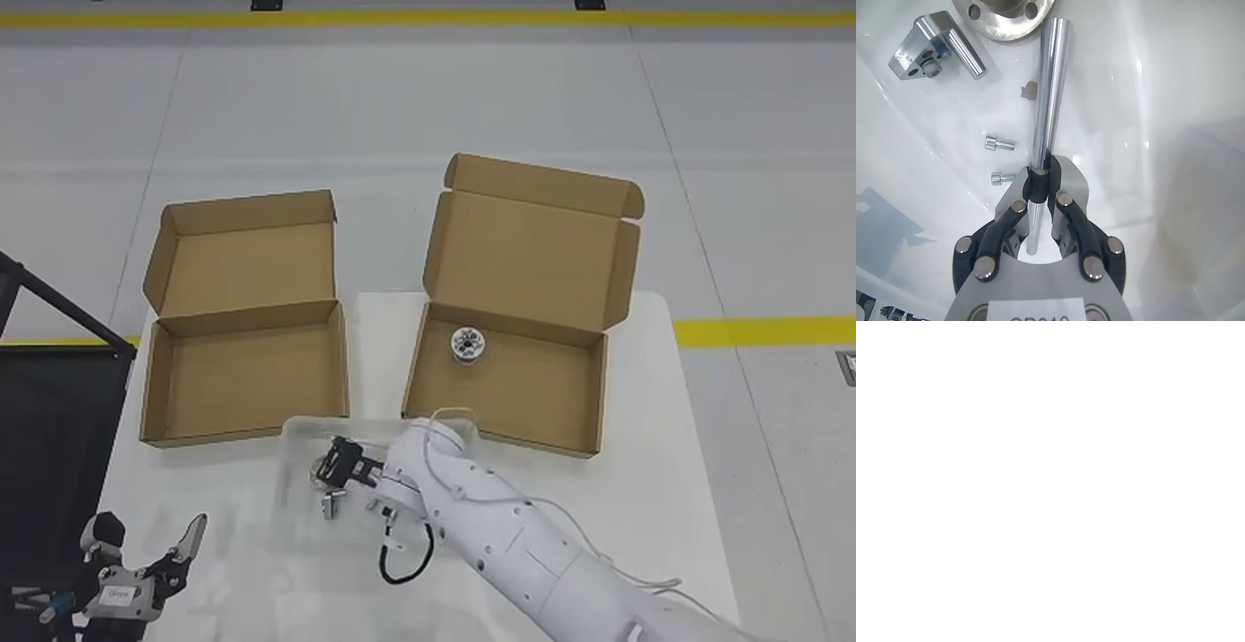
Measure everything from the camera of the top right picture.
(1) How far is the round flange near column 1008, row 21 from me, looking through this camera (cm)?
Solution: 7.5
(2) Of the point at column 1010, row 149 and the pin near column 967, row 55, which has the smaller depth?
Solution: pin near column 967, row 55
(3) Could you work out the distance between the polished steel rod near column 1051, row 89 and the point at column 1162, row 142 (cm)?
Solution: 9.8
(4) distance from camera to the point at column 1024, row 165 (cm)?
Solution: 13.7
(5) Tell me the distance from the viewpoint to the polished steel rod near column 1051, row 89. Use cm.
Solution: 8.6
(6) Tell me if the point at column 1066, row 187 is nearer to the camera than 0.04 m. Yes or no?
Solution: no
